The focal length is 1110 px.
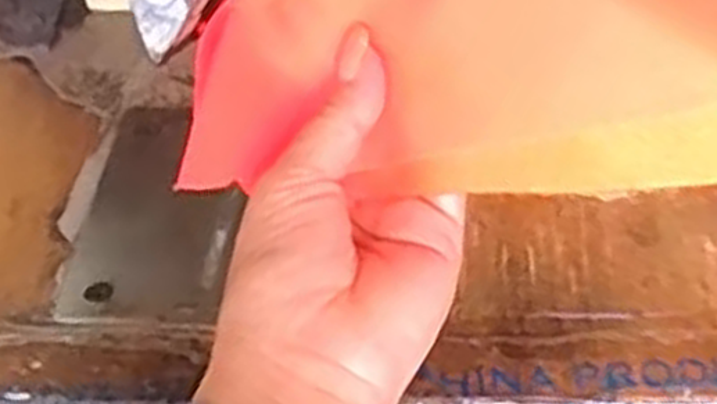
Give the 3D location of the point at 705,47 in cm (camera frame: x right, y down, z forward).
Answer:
(9.9, -4.4, 31.2)

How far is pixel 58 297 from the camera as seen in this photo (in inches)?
17.67

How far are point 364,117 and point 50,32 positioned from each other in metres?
0.267

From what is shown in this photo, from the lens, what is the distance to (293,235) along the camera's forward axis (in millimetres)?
339

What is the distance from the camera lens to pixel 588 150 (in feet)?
1.139

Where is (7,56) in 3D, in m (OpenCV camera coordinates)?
(-0.172, -0.072, 0.563)

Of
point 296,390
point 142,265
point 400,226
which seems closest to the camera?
point 296,390

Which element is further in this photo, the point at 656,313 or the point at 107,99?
the point at 107,99

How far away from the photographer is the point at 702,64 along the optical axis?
31.6 cm

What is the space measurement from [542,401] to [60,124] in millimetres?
264

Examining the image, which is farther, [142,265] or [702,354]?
[142,265]

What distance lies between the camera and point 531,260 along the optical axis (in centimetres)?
45.3

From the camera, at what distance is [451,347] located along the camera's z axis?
0.422m

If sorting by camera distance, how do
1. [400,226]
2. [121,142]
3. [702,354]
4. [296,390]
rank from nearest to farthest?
[296,390] → [400,226] → [702,354] → [121,142]

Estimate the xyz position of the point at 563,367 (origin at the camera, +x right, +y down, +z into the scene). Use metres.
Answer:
(0.077, 0.062, 0.413)

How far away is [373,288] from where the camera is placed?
1.121ft

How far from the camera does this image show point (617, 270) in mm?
444

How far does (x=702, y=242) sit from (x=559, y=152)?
0.133 meters

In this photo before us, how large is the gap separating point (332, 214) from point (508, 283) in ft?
0.406

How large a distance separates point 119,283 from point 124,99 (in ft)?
0.391

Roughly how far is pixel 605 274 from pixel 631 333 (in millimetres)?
33

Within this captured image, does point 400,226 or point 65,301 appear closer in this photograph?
point 400,226

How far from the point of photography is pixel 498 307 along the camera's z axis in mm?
436
